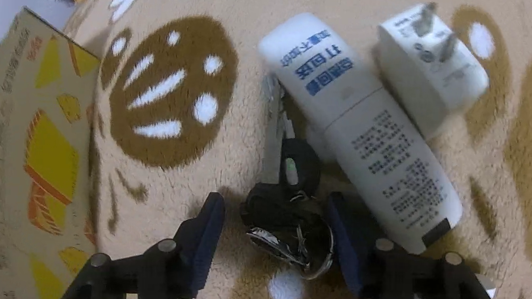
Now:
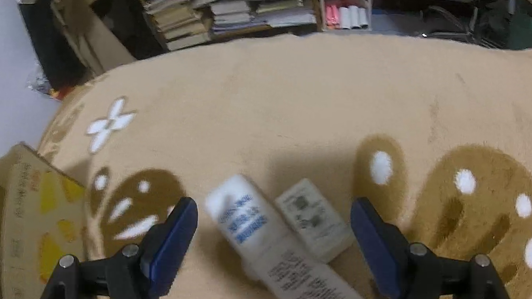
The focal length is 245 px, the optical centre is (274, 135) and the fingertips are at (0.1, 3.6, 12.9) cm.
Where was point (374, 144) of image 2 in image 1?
[471, 15]
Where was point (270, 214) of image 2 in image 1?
[357, 59]
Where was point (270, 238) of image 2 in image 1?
[357, 92]
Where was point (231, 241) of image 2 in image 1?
[299, 93]
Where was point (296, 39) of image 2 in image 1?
out of view
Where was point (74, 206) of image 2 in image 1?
[82, 79]
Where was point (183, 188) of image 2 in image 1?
[227, 33]
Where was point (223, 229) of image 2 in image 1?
[287, 76]
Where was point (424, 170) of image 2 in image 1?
[523, 60]
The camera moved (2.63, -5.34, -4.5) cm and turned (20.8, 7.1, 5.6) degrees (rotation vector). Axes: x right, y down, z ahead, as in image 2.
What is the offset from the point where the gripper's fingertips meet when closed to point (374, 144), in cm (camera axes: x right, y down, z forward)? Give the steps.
Match in image 1: (471, 15)
Lens distortion: too large to triangulate
Depth: about 19.2 cm
Right of the camera: about 8.4 cm
Down from the camera: about 0.7 cm
From the fingertips = (right, down, depth) - fingertips = (8.4, 0.7, 19.2) - (0.1, 3.6, 12.9) = (8.3, -2.9, 6.3) cm
Would closing now pinch that exact spot? no
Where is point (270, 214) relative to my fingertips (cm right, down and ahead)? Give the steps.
Match in image 1: (357, 59)
Lens distortion: too large to triangulate
Depth: about 16.3 cm
Right of the camera: about -0.3 cm
Down from the camera: about 5.5 cm
From the fingertips = (right, down, depth) - fingertips = (-0.3, 5.5, 16.3) - (0.1, 3.6, 12.9) = (-0.4, 1.9, 3.4) cm
Would closing now pinch that exact spot? no
